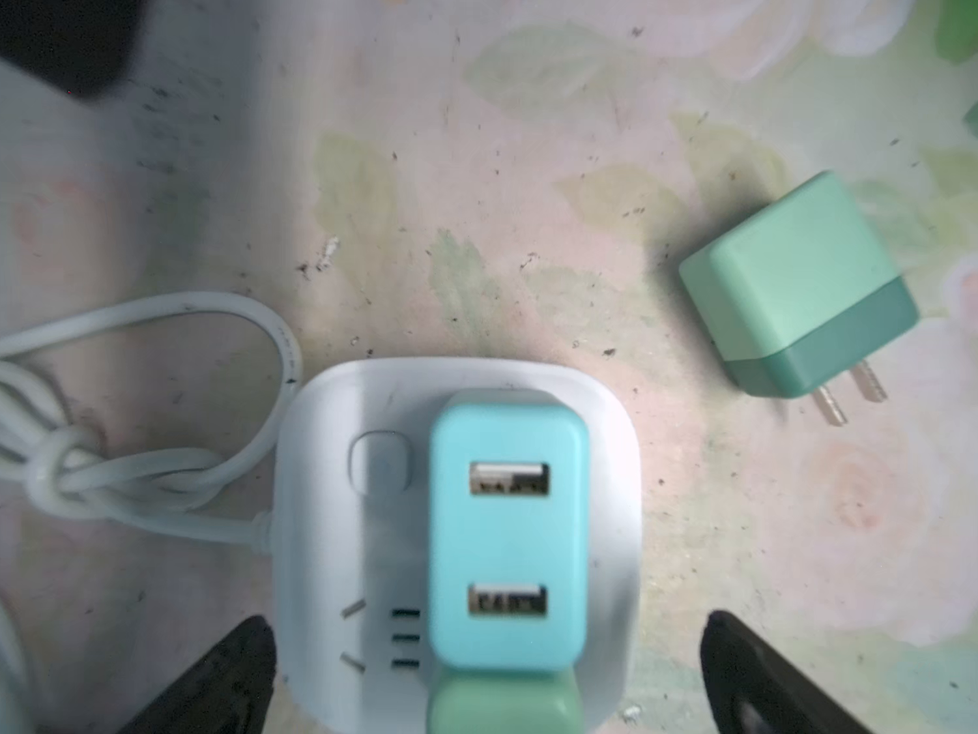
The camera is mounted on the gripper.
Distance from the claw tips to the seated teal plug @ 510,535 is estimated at 3.9 centimeters.
